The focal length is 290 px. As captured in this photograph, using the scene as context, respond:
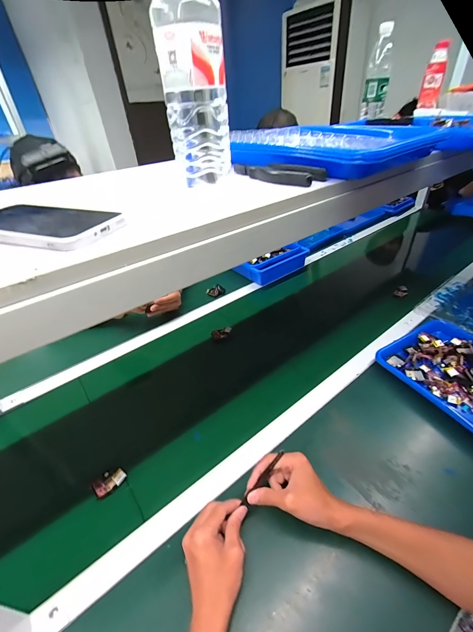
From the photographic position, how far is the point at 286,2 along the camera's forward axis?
6.329 feet

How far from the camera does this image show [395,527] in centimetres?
36.3

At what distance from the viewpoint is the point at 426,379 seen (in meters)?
0.592

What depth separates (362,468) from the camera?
476mm

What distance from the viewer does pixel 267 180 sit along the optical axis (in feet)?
1.338

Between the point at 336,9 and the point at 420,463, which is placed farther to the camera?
the point at 336,9

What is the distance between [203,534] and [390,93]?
87.52 inches

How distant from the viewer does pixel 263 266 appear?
3.223ft

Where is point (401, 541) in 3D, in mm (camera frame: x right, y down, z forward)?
(209, 286, 356)

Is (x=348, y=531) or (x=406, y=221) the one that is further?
(x=406, y=221)

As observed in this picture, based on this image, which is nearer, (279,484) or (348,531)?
(348,531)

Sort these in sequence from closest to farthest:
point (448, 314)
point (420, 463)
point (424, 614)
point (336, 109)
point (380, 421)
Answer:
1. point (424, 614)
2. point (420, 463)
3. point (380, 421)
4. point (448, 314)
5. point (336, 109)

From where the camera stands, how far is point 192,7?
0.304 metres

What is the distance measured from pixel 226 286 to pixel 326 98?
177.2 cm

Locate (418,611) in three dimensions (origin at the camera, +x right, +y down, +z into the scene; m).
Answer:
(0.216, 0.350, 0.331)

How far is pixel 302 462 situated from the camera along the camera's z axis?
418 millimetres

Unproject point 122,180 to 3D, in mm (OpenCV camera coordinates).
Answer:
(-189, -225, 486)

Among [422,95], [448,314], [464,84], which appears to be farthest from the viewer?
[464,84]

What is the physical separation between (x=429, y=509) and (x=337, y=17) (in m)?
2.426

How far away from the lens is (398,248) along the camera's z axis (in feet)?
5.856

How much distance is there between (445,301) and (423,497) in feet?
1.969

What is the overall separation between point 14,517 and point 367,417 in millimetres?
829

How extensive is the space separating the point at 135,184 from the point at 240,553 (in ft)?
1.799
